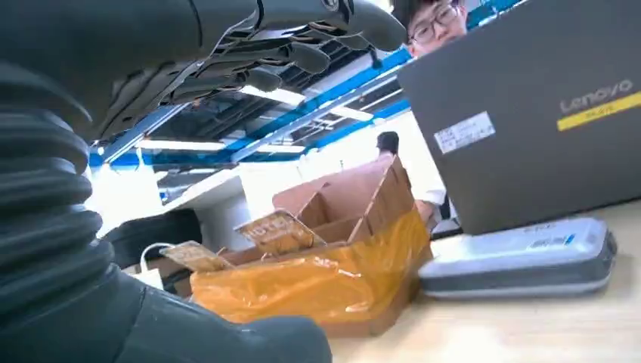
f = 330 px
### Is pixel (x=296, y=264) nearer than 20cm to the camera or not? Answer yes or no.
no

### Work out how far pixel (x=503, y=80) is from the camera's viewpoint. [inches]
13.7in

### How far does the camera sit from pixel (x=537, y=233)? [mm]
236mm

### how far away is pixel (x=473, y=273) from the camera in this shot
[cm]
22.3cm

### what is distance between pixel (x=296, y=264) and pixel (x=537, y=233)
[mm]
179mm

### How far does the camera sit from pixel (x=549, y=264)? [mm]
191mm

